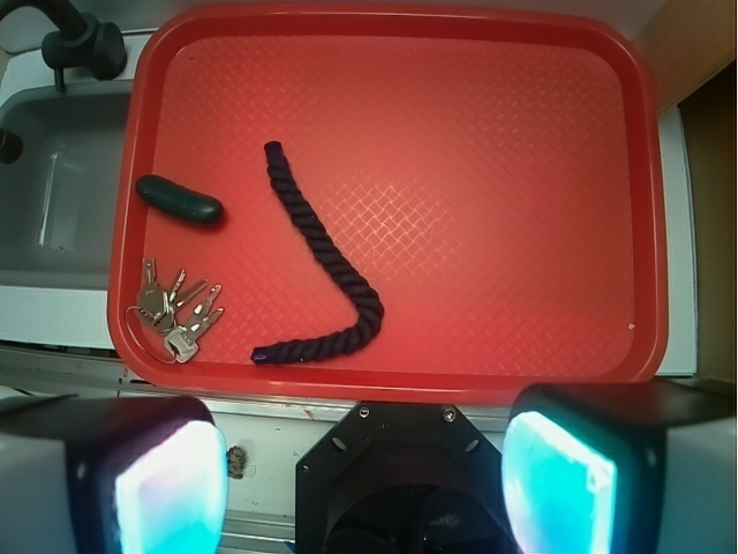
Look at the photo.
<question>So how far away from us is pixel 512,347 in this picture? No need to be exact.</question>
<answer>29 centimeters, roughly.</answer>
<question>distance pixel 512,347 and pixel 125,227
No need to be exact.</question>
<answer>Roughly 31 centimeters in a straight line.</answer>
<question>Calculate the distance from pixel 473,292 to pixel 158,296. No need to be exact.</question>
<answer>Close to 24 centimeters.</answer>
<question>Give me the range from the camera to pixel 125,227. No need to be exact.</question>
<answer>I'd estimate 29 centimeters.</answer>
<question>Give the depth of pixel 473,292 relative to the camera. No need to be exact.</question>
<answer>It's about 29 centimeters away.</answer>
